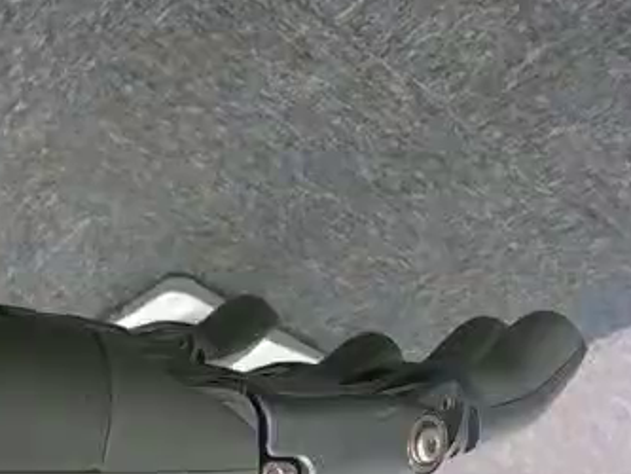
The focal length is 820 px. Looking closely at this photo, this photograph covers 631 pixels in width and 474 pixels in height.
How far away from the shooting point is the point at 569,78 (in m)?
0.884

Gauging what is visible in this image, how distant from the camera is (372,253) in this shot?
1.155 m

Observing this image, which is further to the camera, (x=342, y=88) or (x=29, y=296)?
(x=29, y=296)

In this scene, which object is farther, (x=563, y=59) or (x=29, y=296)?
(x=29, y=296)

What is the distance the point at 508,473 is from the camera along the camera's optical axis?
1.654 metres

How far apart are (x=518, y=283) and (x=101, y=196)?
594mm

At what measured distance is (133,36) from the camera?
0.897m

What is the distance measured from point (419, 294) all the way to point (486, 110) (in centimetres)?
37.2

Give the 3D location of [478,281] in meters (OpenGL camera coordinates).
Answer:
(0.237, -0.064, -1.179)

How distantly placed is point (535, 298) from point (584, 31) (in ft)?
1.562

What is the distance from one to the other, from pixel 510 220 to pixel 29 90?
2.029 ft

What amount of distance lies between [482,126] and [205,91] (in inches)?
12.74

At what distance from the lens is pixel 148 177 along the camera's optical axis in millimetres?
1069

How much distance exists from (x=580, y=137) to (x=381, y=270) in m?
0.355

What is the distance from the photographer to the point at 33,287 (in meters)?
1.287

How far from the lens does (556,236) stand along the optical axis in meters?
1.089

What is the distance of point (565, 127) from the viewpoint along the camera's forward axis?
0.939m

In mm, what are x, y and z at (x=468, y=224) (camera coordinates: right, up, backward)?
(206, 17, -1088)

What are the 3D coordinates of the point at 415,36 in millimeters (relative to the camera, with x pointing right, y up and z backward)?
(107, 213, -862)

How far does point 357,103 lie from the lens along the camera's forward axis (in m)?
0.942
